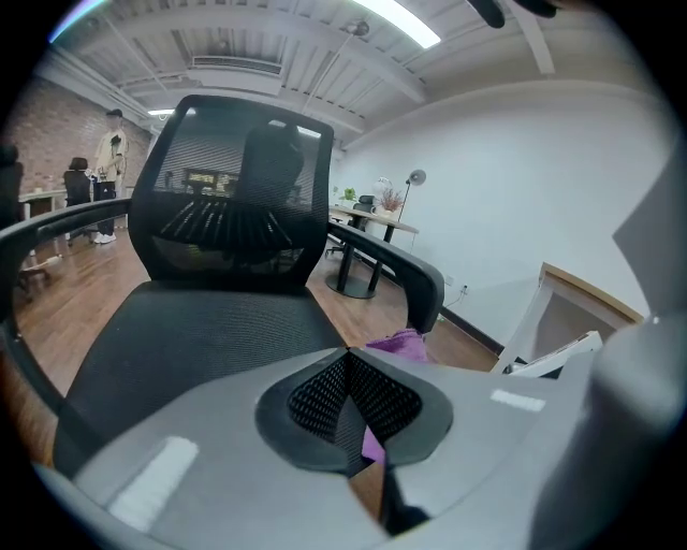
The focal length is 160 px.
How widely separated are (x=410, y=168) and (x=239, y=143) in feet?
7.882

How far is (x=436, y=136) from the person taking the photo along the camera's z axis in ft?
5.248

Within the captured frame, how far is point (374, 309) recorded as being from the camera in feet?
4.494

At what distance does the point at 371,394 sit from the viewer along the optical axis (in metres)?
0.078

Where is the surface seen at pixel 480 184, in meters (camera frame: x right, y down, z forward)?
(1.364, -0.859, 1.231)

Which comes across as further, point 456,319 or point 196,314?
point 456,319

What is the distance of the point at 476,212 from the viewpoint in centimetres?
129.7

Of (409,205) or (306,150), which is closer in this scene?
(306,150)

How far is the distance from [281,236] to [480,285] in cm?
168.5

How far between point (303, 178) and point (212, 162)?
230mm

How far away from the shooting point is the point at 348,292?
1538 millimetres

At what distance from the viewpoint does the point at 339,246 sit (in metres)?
3.353

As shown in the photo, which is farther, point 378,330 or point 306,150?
point 378,330

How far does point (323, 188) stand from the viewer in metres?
0.410

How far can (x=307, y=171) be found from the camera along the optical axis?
1.286 ft

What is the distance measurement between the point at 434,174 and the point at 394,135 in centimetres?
129.8

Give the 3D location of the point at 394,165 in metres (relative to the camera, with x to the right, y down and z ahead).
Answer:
(0.816, -1.689, 2.315)

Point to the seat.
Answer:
(181, 333)
